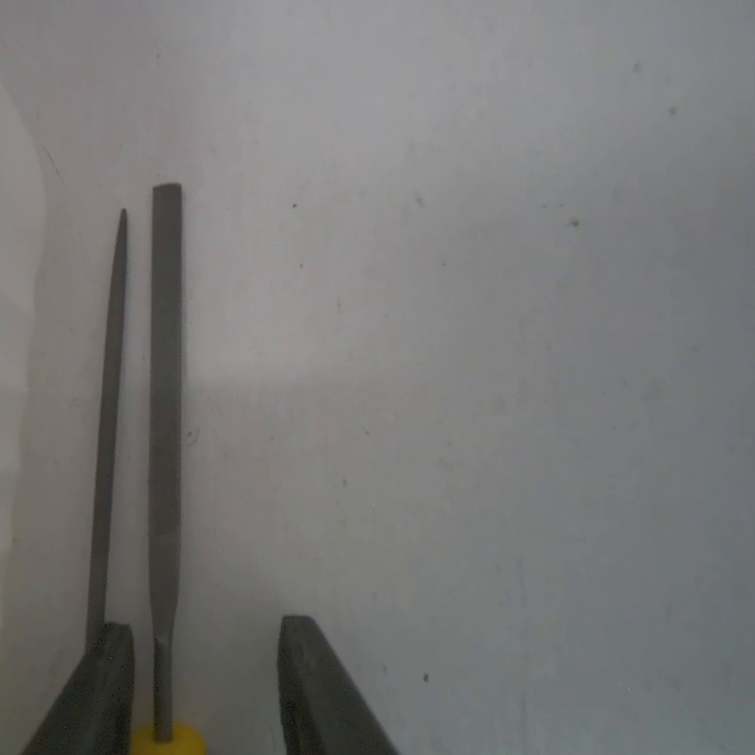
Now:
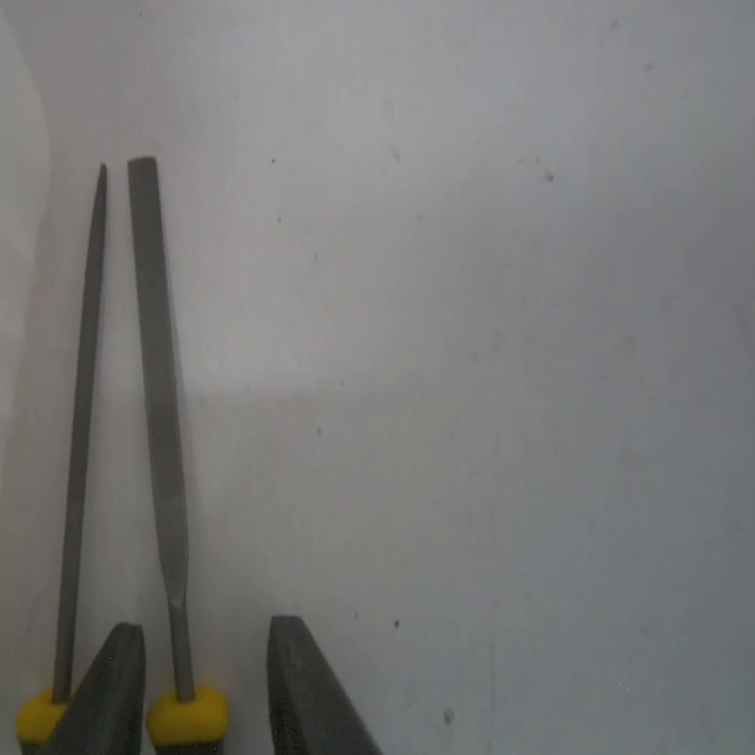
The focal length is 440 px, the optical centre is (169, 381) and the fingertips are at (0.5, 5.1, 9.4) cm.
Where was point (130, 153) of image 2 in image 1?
[153, 180]
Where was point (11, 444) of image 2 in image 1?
[26, 487]
